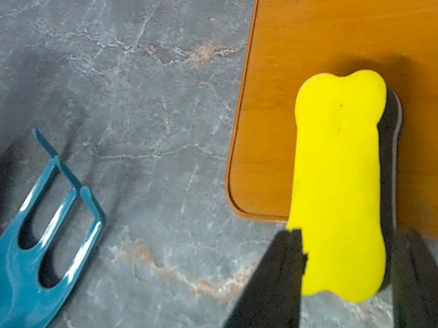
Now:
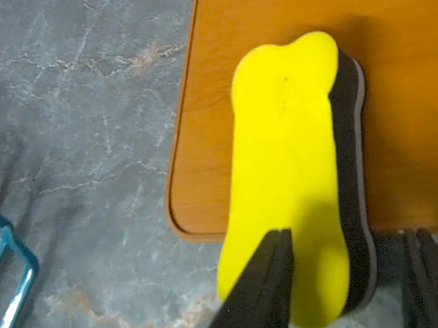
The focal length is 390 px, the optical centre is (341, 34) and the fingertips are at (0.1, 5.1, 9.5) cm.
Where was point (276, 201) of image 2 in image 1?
[329, 203]
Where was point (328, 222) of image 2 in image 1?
[369, 224]
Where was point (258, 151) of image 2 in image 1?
[315, 160]
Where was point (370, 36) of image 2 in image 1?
[408, 73]
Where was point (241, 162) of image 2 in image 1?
[301, 167]
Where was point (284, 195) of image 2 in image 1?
[335, 199]
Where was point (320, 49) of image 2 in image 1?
[372, 86]
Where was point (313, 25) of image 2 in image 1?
[361, 57]
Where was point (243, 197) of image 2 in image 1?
[301, 195]
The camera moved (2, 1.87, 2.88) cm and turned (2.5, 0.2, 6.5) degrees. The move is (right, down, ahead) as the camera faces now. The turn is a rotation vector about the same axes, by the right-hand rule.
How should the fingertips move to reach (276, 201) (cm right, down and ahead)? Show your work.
Match in image 1: (329, 203)
Lens distortion: small
Corrected for the turn = (329, 203) rotated by (-2.5, -0.2, -6.5) degrees = (348, 224)
Shift in x = 348 - 276 = 72 px
Pixels from centre = 348 - 341 = 7 px
Depth = (focal length * move right - pixels from centre * move ahead) / shift = (390 * 2 - 7 * 2.88) / 72 = (780 - 20.16) / 72 = 759.84 / 72 = 10.6 cm
Right of the camera: about -1.8 cm
Down from the camera: about 4.3 cm
Offset = (right, down, depth) - fingertips = (-1.8, 4.3, 10.6) - (0.1, 5.1, 9.5) = (-1.9, -0.8, 1.1) cm
Is that point where the fingertips would close? maybe
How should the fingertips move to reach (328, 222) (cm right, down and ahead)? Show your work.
Match in image 1: (369, 224)
Lens distortion: small
Corrected for the turn = (369, 224) rotated by (-2.5, -0.2, -6.5) degrees = (391, 241)
Shift in x = 391 - 328 = 63 px
Pixels from centre = 391 - 341 = 50 px
Depth = (focal length * move right - pixels from centre * move ahead) / shift = (390 * 2 - 50 * 2.88) / 63 = (780 - 144) / 63 = 636 / 63 = 10.1 cm
Right of the camera: about -0.3 cm
Down from the camera: about 4.6 cm
Offset = (right, down, depth) - fingertips = (-0.3, 4.6, 10.1) - (0.1, 5.1, 9.5) = (-0.4, -0.5, 0.6) cm
Is that point where the fingertips would close? maybe
